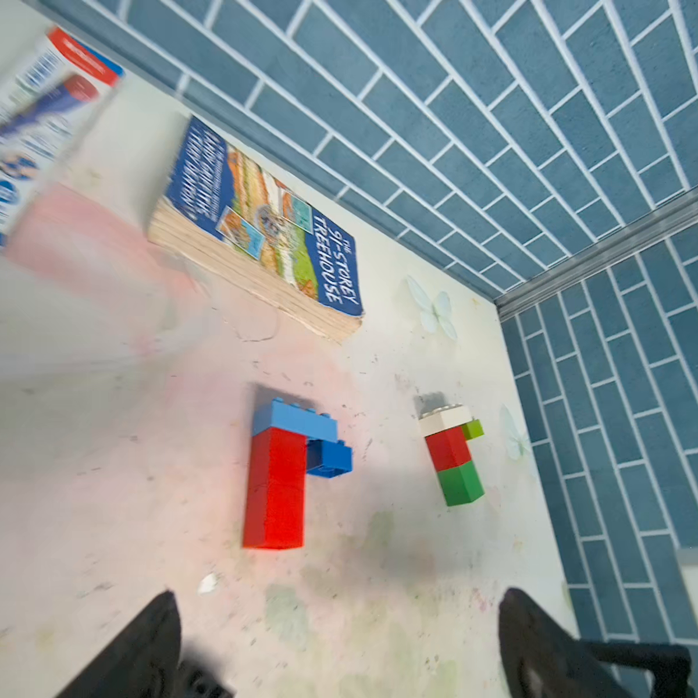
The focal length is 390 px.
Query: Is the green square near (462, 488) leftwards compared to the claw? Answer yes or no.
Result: no
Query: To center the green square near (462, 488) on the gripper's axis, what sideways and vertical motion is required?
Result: 13.3 cm to the right, then 20.8 cm down
